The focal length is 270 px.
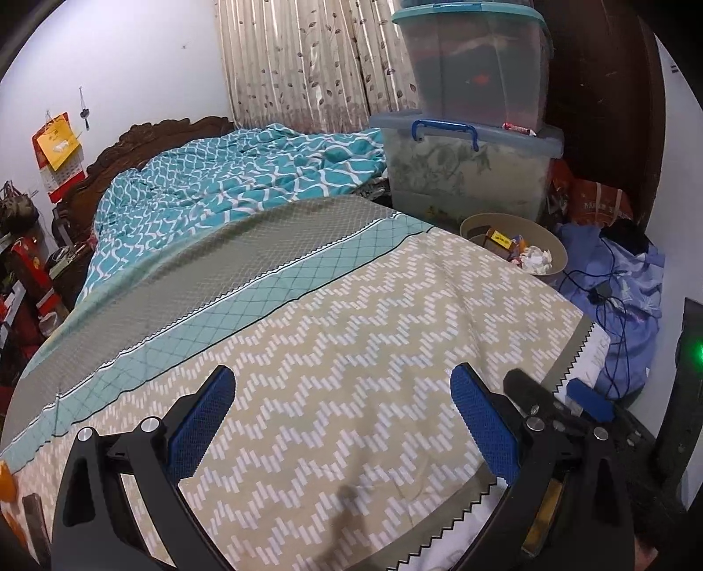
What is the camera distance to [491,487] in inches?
5.58

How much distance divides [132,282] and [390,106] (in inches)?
53.30

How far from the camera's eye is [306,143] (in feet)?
3.695

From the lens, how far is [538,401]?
0.108 m

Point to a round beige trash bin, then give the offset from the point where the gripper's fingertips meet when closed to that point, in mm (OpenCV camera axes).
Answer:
[553, 247], offset (409, -126, 272)

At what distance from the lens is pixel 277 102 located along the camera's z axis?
155.6 centimetres

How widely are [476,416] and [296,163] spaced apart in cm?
108.4

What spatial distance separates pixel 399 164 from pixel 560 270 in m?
0.465

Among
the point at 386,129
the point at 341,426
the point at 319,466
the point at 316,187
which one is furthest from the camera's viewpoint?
the point at 316,187

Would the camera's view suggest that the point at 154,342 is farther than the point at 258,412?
Yes

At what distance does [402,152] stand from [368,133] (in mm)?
344

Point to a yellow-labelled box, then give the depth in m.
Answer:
(501, 239), 0.421 m

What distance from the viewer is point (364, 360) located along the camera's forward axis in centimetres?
25.7

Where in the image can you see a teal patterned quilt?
(229,176)

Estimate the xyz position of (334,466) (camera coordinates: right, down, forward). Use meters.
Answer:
(-0.007, 0.133, 0.179)

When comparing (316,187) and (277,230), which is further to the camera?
(316,187)

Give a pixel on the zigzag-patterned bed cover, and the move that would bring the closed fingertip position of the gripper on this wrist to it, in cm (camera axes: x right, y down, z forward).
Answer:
[351, 334], offset (0.8, 0.7, 15.5)

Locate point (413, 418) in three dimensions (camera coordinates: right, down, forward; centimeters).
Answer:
(5.8, 10.4, 20.3)

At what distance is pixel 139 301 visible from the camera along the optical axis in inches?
16.31

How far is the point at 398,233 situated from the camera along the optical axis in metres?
0.430

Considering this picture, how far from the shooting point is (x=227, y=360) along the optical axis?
27.6 centimetres
